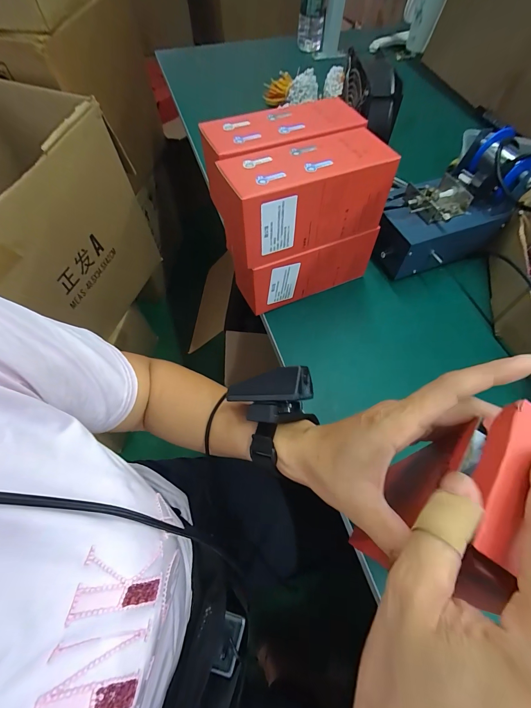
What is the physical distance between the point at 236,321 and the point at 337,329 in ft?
1.706

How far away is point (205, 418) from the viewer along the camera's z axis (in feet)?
1.022

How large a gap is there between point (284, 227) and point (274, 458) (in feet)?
0.818

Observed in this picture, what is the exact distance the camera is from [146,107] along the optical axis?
3.681ft

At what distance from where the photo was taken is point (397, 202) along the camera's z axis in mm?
460

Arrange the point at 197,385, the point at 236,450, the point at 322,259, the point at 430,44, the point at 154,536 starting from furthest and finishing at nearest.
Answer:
the point at 430,44, the point at 322,259, the point at 197,385, the point at 236,450, the point at 154,536

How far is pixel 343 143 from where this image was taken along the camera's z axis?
0.361 m

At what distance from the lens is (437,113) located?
731mm

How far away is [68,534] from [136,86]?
1314mm

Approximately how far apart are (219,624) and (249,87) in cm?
107.6

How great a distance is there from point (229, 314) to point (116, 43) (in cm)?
78.1

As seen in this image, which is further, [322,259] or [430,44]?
[430,44]

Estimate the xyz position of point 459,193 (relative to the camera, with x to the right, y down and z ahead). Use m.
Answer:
(0.282, -0.225, 0.456)

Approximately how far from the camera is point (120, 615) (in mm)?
170

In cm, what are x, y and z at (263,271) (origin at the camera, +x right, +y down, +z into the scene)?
(0.0, -9.6, 38.8)

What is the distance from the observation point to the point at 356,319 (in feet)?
1.612

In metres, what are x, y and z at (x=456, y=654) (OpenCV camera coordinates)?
(0.066, 0.103, 0.093)

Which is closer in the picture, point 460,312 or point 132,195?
point 460,312

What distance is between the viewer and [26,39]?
0.707m

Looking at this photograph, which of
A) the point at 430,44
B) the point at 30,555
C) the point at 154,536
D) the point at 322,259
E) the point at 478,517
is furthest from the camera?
the point at 430,44

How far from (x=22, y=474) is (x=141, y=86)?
1305 mm

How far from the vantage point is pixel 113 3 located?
883 mm
